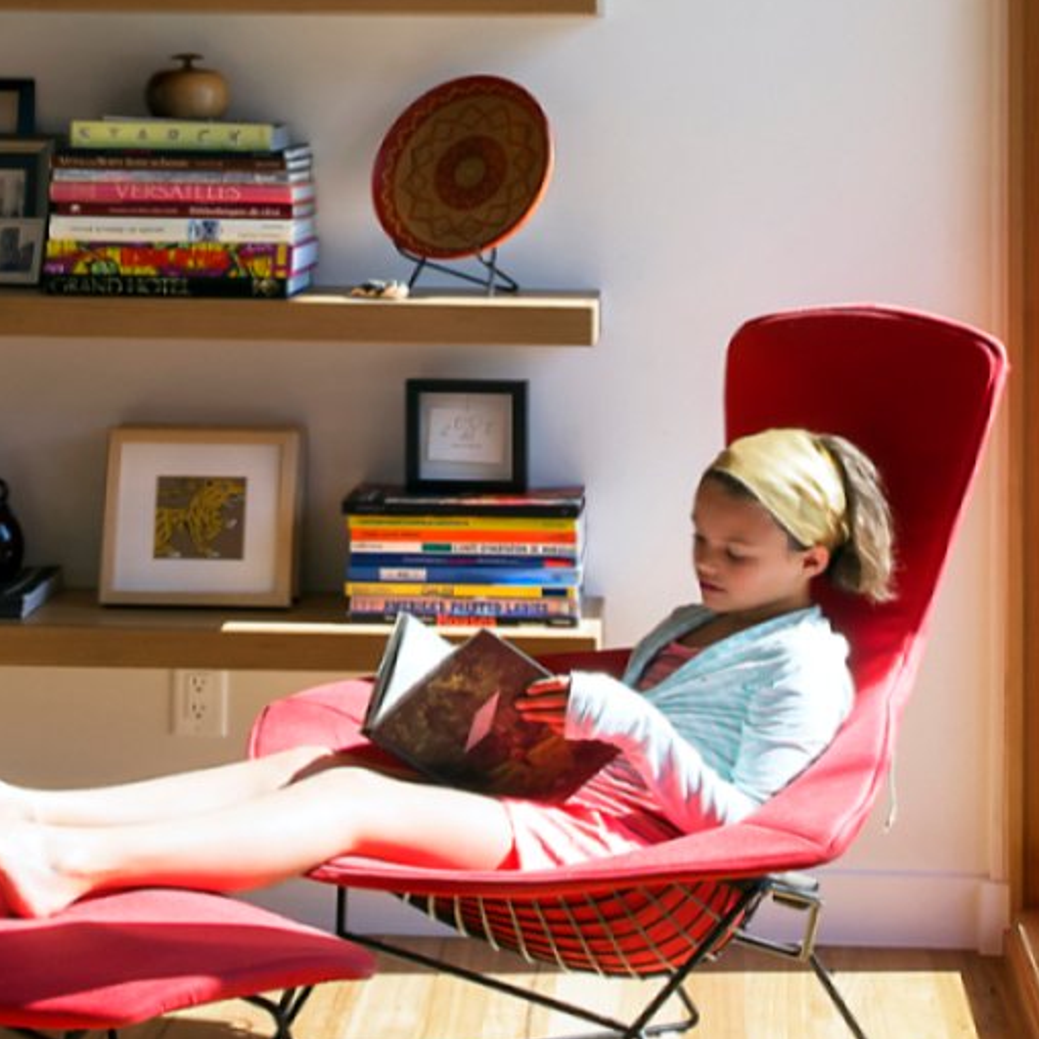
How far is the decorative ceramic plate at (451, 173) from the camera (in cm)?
433.2
